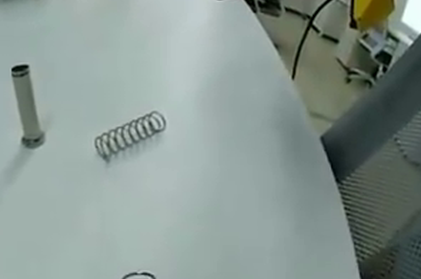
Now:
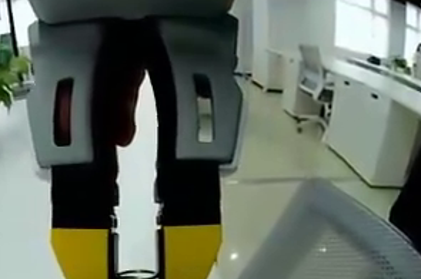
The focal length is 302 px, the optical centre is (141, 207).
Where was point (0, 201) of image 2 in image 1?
[48, 18]
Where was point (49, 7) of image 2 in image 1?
moved
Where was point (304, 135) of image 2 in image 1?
[351, 87]
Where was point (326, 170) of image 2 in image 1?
hidden
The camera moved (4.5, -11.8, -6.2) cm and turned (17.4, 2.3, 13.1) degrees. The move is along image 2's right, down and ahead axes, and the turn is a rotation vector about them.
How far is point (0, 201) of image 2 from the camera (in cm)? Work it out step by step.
In image 1: (48, 18)
Lens distortion: too large to triangulate
Estimated depth ≈ 52.0 cm
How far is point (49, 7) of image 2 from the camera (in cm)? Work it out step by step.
In image 1: it moved, so can't triangulate
Estimated depth ≈ 8.6 cm
